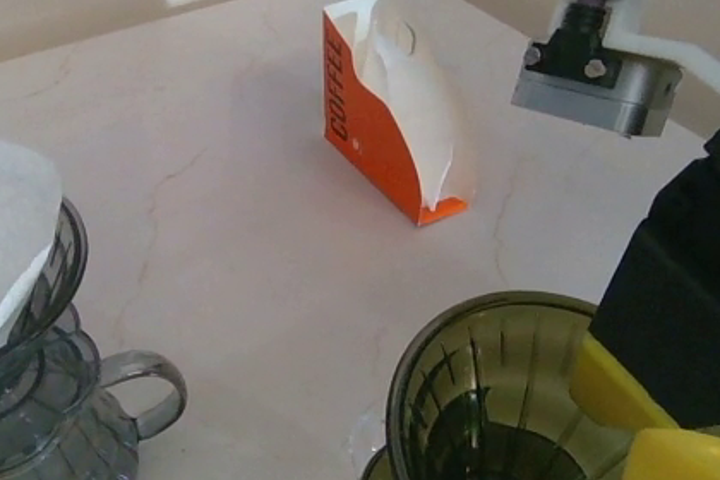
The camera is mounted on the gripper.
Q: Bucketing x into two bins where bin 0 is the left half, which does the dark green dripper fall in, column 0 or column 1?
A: Column 1
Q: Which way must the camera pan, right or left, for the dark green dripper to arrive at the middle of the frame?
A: Right
